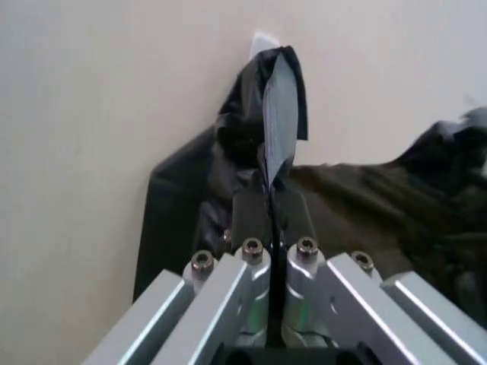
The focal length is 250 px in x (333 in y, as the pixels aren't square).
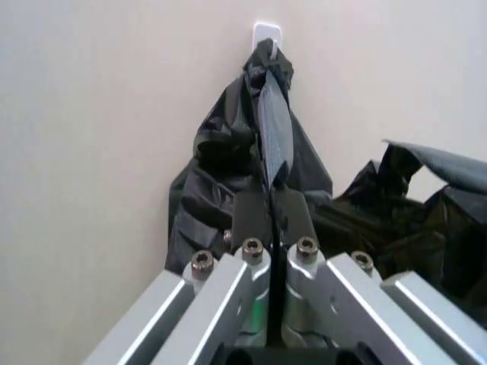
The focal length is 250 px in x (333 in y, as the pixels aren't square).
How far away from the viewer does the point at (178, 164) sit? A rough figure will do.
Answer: 40 cm
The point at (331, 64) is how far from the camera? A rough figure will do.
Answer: 45 cm
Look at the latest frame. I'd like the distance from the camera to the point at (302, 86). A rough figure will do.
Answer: 44 cm
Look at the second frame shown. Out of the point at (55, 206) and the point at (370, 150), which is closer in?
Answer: the point at (55, 206)
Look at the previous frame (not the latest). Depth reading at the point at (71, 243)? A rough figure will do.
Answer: 39 cm
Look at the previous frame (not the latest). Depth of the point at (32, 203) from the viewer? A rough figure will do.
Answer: 36 cm
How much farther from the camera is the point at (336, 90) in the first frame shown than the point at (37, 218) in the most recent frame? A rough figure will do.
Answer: 13 cm
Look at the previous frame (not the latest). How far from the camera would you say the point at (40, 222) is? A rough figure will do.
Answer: 37 cm
